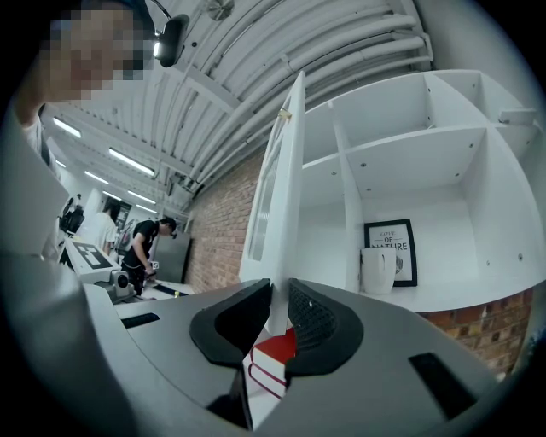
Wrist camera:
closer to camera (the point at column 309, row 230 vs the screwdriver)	No screwdriver in this image
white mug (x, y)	column 377, row 269
